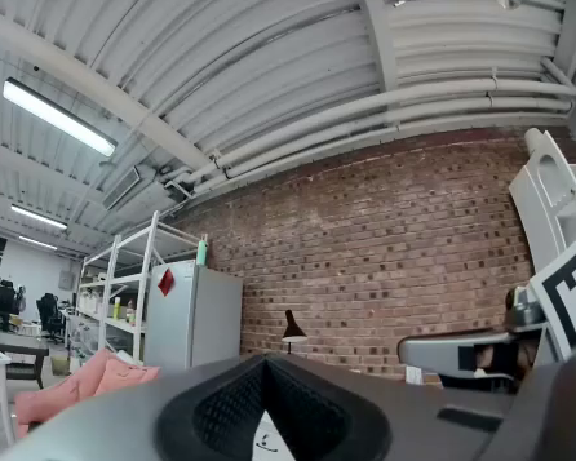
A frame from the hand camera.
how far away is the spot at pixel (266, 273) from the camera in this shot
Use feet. About 5.3 ft.
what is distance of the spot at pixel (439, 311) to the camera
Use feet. About 3.4 ft.
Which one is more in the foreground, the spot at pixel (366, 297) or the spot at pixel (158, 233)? The spot at pixel (366, 297).
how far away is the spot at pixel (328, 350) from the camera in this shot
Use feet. About 3.9 ft.
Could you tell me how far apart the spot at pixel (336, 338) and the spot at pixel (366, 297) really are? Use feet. About 1.2 ft.
